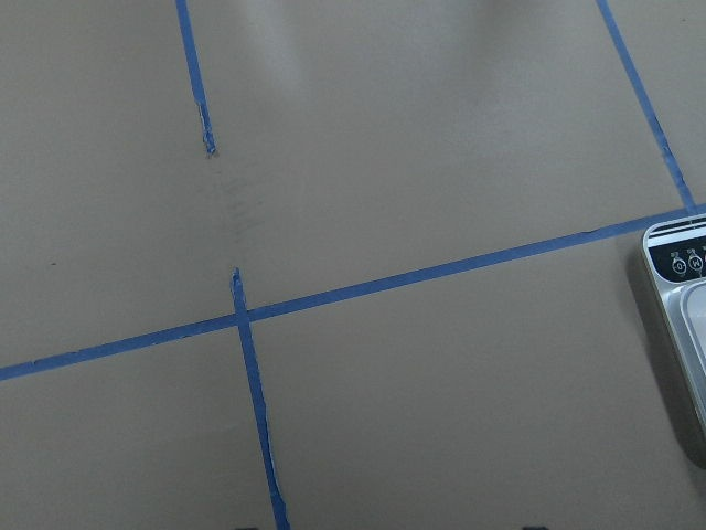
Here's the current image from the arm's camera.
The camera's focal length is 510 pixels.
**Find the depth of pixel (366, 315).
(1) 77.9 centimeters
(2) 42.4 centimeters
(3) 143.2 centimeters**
(2)

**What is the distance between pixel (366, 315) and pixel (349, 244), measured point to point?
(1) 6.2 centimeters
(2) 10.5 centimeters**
(1)

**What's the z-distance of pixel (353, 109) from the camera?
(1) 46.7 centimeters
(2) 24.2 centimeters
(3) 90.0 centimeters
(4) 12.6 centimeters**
(1)

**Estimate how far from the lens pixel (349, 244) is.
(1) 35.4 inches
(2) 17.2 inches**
(2)

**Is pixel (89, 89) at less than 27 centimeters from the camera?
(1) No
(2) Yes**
(1)

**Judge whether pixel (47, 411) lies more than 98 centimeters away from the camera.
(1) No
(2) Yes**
(1)

